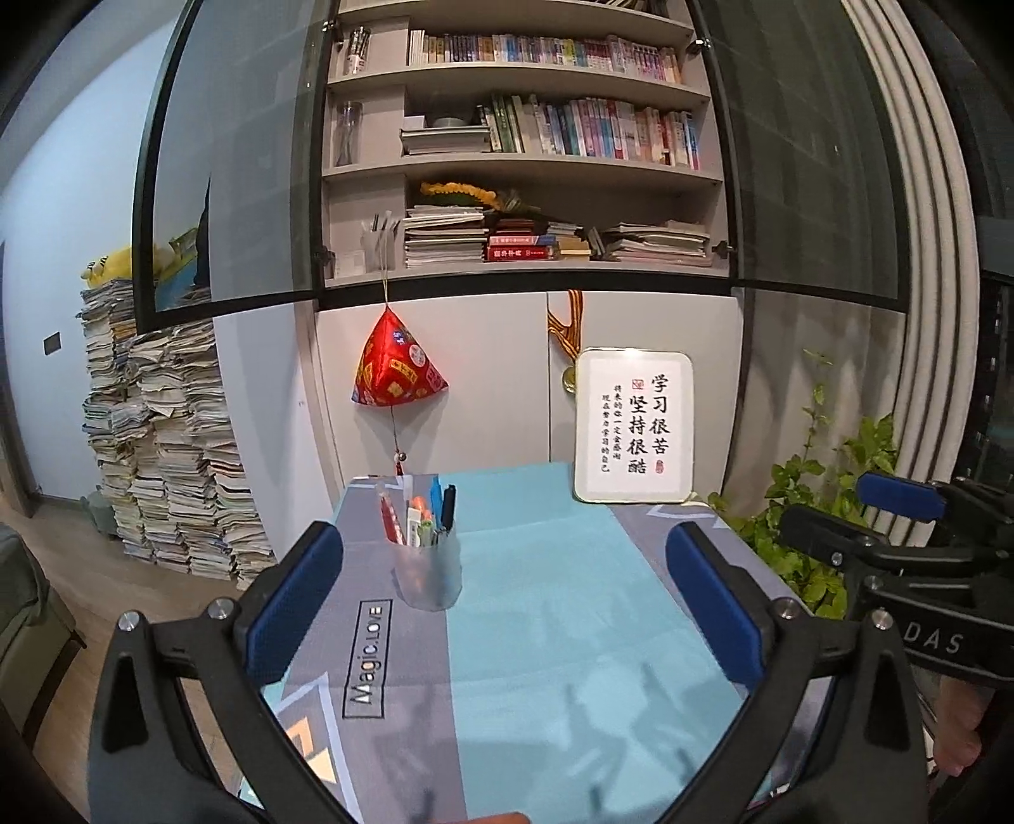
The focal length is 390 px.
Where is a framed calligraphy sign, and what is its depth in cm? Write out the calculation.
Location: (634, 424)
Endpoints: (632, 503), (636, 348)
Size in pixels = √((636 − 632)² + (503 − 348)²) = 155 px
Physical size ≈ 24.4 cm
Distance = focal length × physical size / size in pixels = 390 × 24.4 / 155 = 61.4 cm
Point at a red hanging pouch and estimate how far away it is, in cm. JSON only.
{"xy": [398, 367], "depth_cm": 70.2}
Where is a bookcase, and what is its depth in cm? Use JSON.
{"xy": [520, 139], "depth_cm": 82.2}
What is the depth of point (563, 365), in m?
0.87
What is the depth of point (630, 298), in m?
0.84
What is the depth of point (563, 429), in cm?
91.9
